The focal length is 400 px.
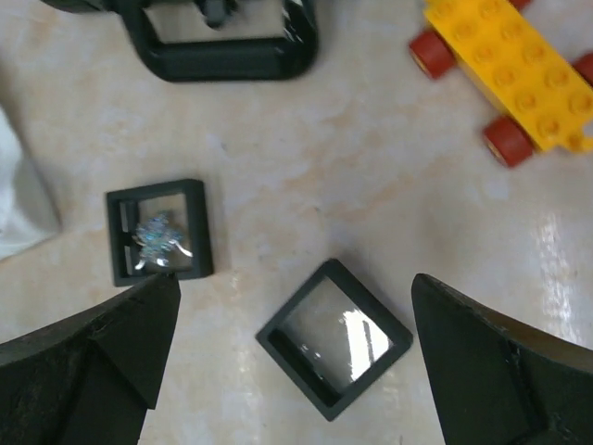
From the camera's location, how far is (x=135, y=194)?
28.3 cm

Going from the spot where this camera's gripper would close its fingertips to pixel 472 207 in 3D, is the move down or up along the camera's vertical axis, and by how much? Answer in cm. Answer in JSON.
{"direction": "up", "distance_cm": 3.0}

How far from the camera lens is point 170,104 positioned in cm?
30.3

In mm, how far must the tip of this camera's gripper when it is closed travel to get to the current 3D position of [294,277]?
118

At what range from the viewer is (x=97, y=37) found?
0.330 m

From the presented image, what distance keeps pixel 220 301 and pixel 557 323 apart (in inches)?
8.20

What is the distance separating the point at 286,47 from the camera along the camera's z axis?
0.241 meters

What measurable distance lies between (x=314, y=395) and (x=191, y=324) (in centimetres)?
10.8

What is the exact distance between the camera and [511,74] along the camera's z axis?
0.193 meters

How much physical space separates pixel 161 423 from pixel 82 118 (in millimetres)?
255

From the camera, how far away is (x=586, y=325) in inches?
8.06

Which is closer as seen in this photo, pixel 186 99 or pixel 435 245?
pixel 435 245

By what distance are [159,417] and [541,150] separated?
314 mm

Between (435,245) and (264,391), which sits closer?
(435,245)

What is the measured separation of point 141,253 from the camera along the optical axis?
0.957 ft

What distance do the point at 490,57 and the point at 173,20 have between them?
0.226 metres

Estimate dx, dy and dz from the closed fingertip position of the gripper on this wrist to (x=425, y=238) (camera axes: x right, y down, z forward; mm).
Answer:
(78, -12, 86)

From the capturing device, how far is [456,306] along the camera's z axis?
10.6 cm

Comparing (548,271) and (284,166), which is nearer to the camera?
(548,271)

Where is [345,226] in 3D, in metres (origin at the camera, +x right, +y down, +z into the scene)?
(0.031, 0.003, 0.253)

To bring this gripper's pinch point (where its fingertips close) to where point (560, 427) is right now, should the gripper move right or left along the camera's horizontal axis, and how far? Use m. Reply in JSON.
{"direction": "right", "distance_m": 0.044}

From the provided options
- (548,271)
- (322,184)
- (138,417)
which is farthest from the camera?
(322,184)

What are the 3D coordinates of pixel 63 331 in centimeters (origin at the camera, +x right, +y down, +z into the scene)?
(-5.2, 2.4, 8.9)

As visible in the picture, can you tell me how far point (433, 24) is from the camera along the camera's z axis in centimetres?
20.7

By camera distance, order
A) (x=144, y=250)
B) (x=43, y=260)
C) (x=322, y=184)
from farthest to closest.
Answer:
1. (x=43, y=260)
2. (x=144, y=250)
3. (x=322, y=184)

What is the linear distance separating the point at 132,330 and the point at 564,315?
0.699 ft

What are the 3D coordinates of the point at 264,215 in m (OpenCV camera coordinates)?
(-0.022, -0.005, 0.274)
